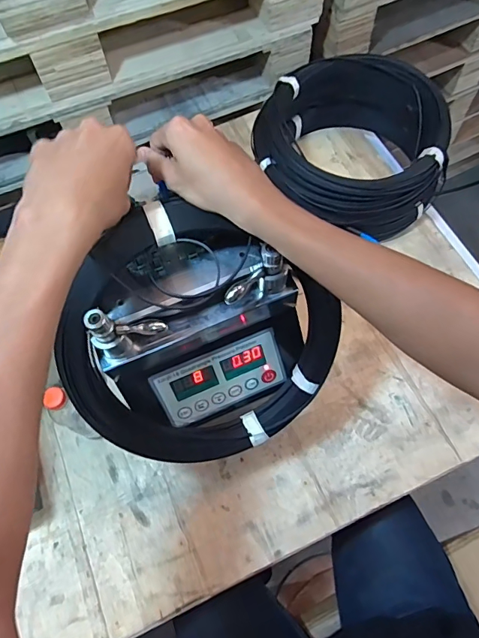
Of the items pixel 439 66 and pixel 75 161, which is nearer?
pixel 75 161

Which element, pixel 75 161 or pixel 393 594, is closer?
pixel 75 161

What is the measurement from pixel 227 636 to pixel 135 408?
1.008ft

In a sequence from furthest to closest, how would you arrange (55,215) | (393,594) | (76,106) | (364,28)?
1. (364,28)
2. (76,106)
3. (393,594)
4. (55,215)

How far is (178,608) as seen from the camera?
54.3 cm

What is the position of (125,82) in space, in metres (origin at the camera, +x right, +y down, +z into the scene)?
(-0.221, -0.458, 0.830)

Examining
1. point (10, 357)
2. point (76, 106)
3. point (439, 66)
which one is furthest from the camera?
point (439, 66)

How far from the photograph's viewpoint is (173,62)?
851 mm

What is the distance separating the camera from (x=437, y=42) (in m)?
1.164

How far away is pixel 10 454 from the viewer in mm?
246

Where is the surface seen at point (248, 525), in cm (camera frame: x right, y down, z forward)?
(1.2, 27.8, 57.8)

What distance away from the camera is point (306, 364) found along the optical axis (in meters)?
0.504

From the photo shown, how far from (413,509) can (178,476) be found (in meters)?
0.377

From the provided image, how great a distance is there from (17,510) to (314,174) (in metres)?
0.607

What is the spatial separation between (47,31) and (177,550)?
2.711 feet

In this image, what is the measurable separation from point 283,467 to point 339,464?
0.079 m

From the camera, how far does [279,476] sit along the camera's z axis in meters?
0.603

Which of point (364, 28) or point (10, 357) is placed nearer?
point (10, 357)

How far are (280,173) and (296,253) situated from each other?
1.223ft

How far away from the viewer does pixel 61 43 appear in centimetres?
72.9

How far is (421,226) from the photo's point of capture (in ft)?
2.497

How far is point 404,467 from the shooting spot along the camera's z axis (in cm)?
59.9

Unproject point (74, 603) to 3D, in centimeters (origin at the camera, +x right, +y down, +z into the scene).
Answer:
(-21.1, 36.5, 54.9)
